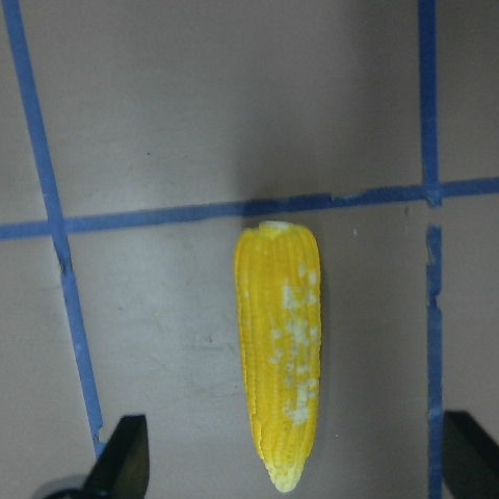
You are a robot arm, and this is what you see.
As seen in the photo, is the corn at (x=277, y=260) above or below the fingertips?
Above.
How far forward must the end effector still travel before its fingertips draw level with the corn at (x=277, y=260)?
112 mm.
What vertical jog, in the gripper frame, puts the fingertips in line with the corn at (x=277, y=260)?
40 mm up.
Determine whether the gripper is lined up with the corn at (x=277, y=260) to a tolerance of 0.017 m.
No.
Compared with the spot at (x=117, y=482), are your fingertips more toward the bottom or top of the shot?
Top.
